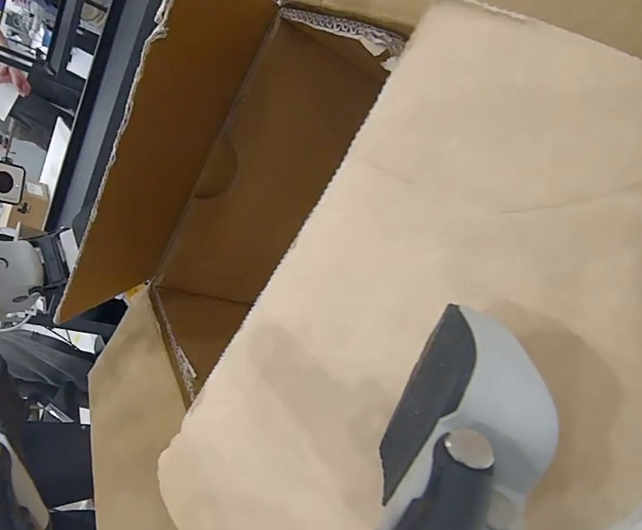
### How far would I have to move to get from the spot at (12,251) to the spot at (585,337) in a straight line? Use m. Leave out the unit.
0.328

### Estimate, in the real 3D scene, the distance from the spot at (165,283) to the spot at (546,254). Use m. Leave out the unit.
0.294

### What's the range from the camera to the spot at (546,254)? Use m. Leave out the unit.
0.126

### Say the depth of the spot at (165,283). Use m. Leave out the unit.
0.351

